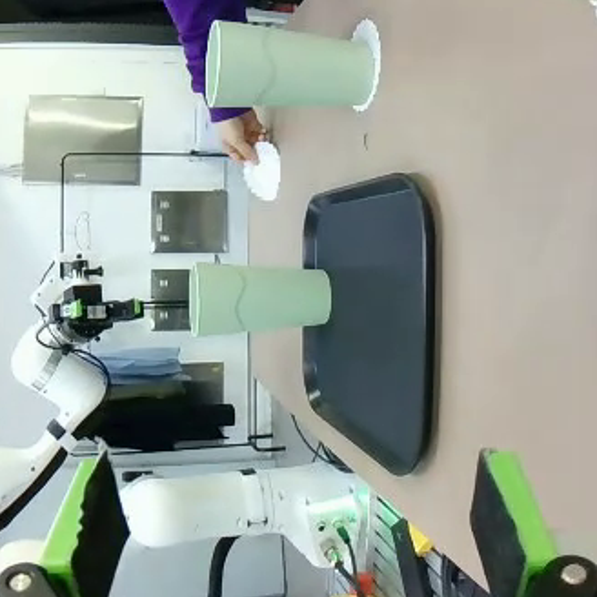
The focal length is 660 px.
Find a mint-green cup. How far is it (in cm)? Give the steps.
Position in the image: (233, 297)
Endpoints: (260, 268), (260, 330)
Size in the image = 330 - 268 = 62 px
Physical size: about 7.0 cm
Depth = focal length * physical size / size in the image = 660 * 7.0 / 62 = 74.5 cm
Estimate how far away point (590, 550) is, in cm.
33.0
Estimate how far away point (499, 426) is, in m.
0.433
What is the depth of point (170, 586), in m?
4.309
